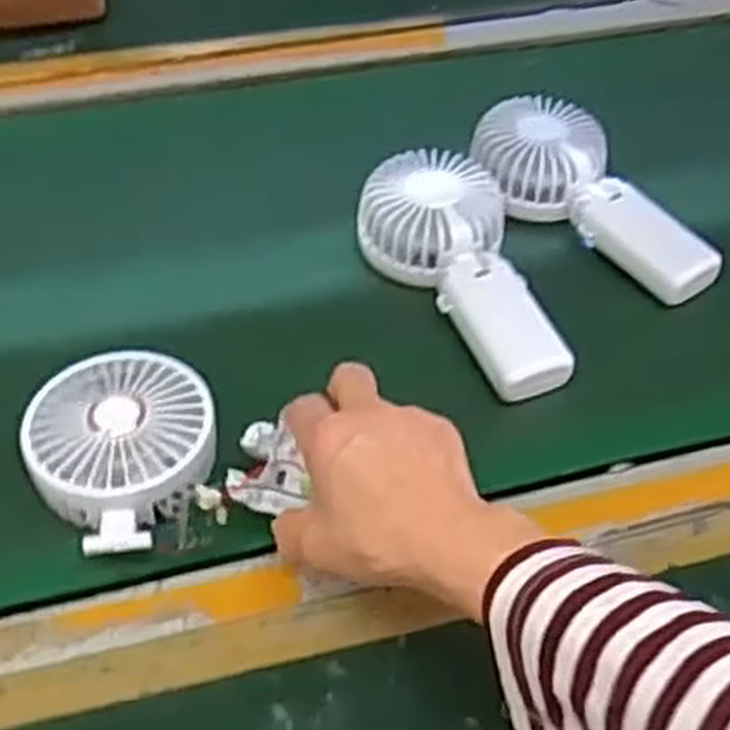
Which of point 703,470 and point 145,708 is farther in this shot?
point 703,470

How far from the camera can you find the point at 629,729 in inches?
13.10

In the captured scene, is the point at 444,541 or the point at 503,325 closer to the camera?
the point at 444,541

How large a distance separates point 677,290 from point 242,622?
32.1cm

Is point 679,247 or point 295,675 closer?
point 295,675

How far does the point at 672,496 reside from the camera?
524mm

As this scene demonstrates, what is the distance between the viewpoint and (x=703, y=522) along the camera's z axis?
0.516 m

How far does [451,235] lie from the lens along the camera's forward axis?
0.619 meters

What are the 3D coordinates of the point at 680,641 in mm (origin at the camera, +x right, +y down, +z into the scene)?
(100, 87, 332)

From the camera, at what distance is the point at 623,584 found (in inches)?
14.33

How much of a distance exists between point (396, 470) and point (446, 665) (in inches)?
3.77

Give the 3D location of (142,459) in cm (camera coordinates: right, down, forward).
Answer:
(-10.3, 4.4, 50.2)

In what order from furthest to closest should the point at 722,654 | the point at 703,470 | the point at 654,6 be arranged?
the point at 654,6
the point at 703,470
the point at 722,654

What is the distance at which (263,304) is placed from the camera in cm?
67.0

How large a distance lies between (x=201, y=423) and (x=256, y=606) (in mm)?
92

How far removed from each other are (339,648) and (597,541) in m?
0.136

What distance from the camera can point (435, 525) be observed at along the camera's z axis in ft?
1.375

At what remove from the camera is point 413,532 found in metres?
0.417

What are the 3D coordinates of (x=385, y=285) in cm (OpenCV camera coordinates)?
(1.3, -4.8, 64.5)

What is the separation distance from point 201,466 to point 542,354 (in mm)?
190

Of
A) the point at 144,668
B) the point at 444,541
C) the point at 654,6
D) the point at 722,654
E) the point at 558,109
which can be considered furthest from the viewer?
the point at 654,6

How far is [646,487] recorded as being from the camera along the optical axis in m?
0.524

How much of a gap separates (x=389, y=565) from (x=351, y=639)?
7.0 cm
